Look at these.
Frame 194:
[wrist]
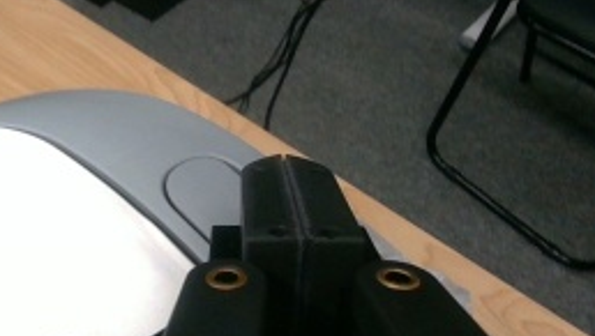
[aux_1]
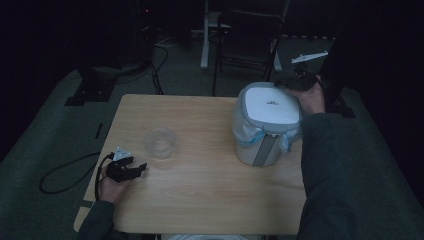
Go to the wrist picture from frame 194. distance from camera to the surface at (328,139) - 1.26 m
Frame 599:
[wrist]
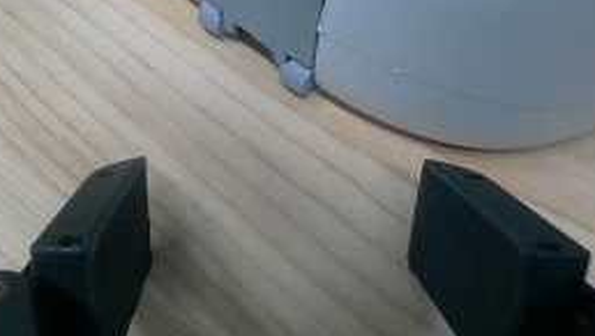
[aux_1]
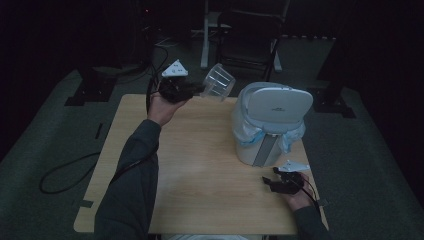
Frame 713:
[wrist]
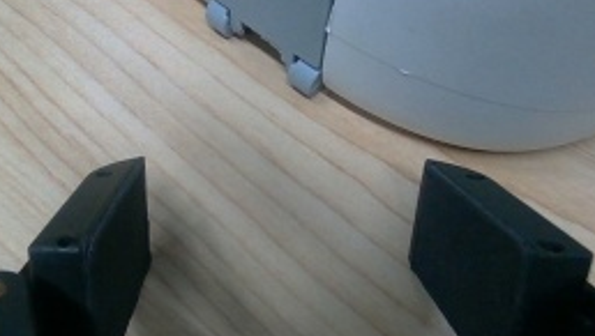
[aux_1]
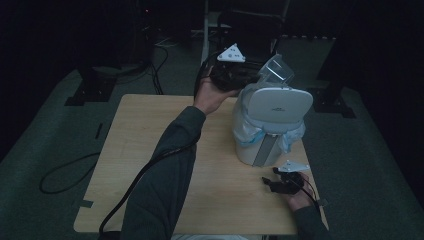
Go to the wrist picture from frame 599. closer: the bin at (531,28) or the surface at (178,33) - The bin at (531,28)
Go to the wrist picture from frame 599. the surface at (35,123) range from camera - 0.12 m
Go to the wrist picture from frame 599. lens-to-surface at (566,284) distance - 0.07 m
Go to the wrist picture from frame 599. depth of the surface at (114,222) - 0.07 m
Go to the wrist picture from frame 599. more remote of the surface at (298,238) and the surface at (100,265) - The surface at (298,238)
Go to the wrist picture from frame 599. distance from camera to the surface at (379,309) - 0.11 m
